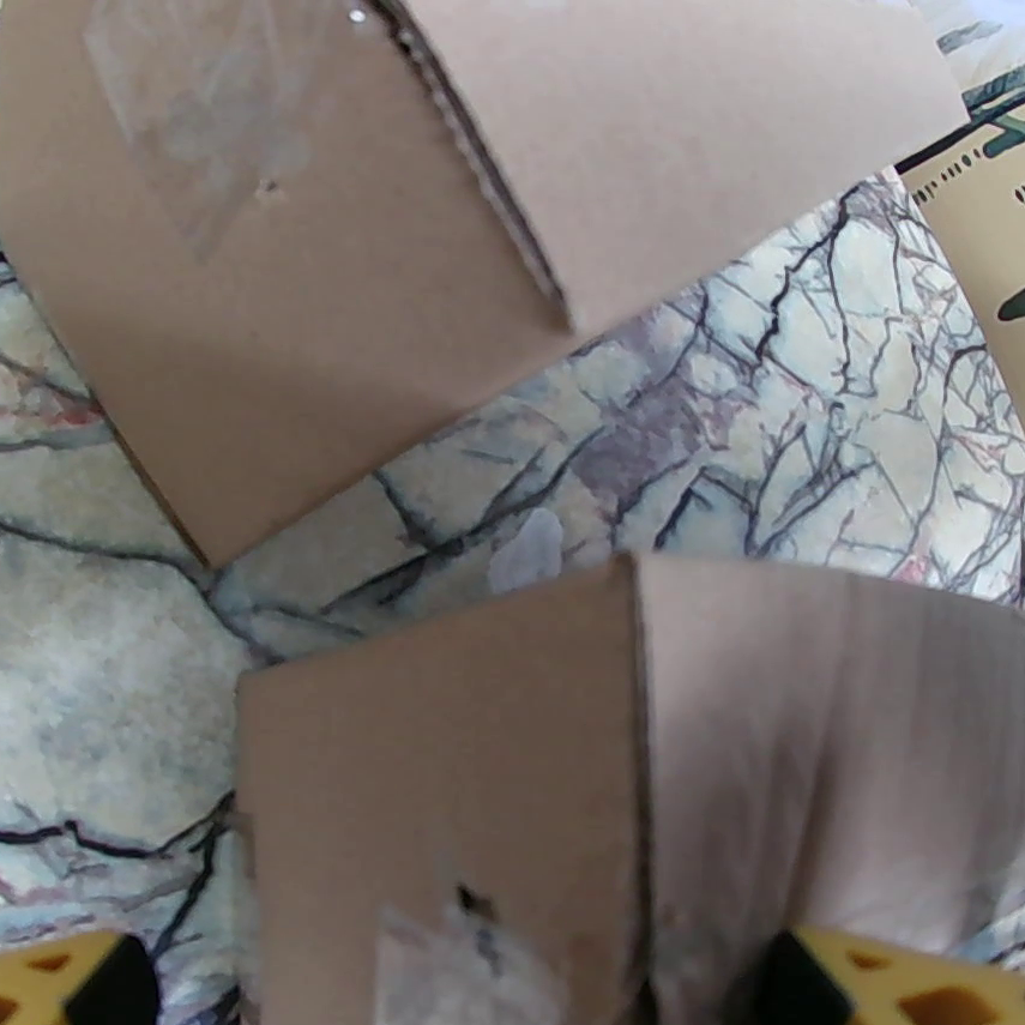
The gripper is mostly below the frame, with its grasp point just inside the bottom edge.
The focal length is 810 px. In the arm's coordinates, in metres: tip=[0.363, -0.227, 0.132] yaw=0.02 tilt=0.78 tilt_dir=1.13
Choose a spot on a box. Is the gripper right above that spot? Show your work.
Box: pixel (542, 818)
Where the gripper would land: (276, 874)
Offset right in the picture ~ 0.009 m
Offset up in the picture ~ 0.019 m
Picture right, in the arm's axes = (cos(yaw), sin(yaw)) = (cos(0.02), sin(0.02)) = (1.000, 0.020)
Picture up, in the arm's axes = (-sin(yaw), cos(yaw)) = (-0.020, 1.000)
Move = offset right * picture right + offset up * picture up = 0.009 * (1.000, 0.020) + 0.019 * (-0.020, 1.000) = (0.009, 0.019) m
New position = tip + move = (0.363, -0.227) + (0.009, 0.019) = (0.372, -0.208) m
Distance to move = sqrt(0.009**2 + 0.019**2) = 0.021 m
Lined up (within 0.02 m)? 0.021 >= 0.02, so no
